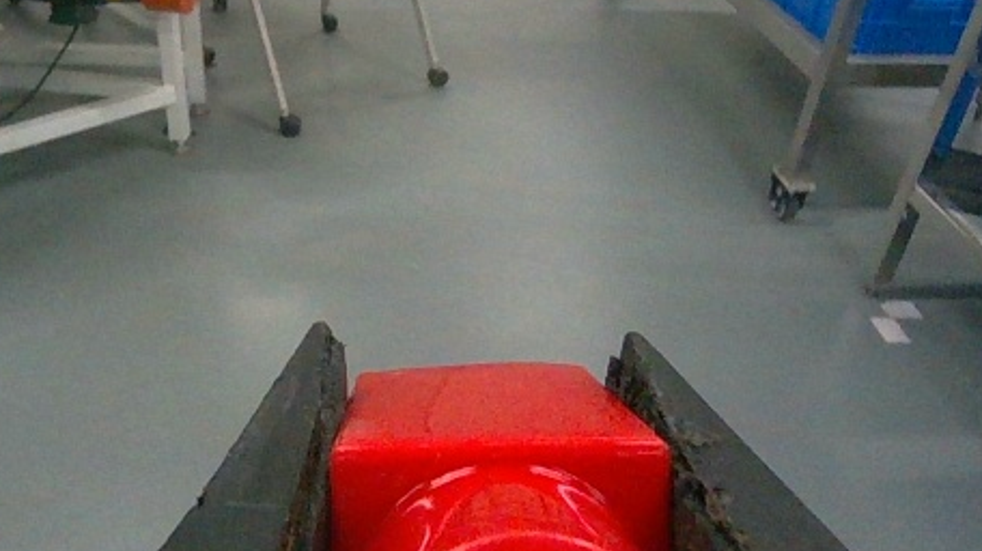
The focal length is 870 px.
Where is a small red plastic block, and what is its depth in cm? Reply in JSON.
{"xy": [498, 509], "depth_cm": 7.1}
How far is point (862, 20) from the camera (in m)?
1.748
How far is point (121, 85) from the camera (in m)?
2.053
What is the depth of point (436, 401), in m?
0.088
